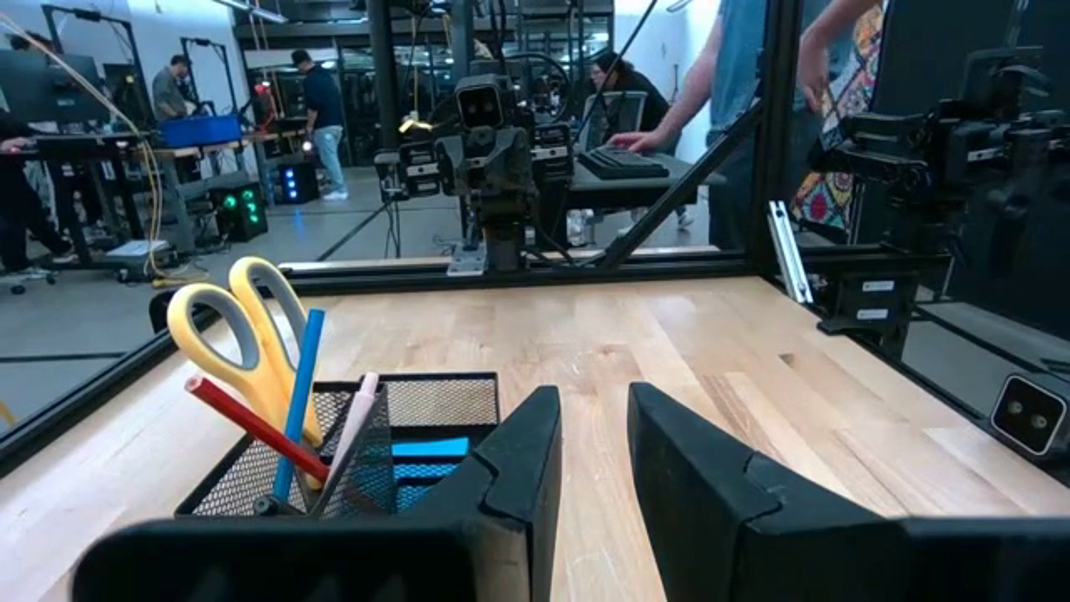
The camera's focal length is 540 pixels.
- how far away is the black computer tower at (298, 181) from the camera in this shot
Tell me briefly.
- Looks like 4.755 m.
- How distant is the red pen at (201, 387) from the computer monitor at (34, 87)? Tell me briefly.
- Approximately 4.716 m.
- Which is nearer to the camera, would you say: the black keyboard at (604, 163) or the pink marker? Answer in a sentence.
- The nearer one is the pink marker.
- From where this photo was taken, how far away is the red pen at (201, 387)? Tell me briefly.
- 0.195 m, roughly.
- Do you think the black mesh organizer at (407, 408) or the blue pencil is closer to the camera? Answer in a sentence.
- The blue pencil is closer.
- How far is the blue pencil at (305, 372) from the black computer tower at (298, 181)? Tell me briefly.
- About 5.059 m apart.
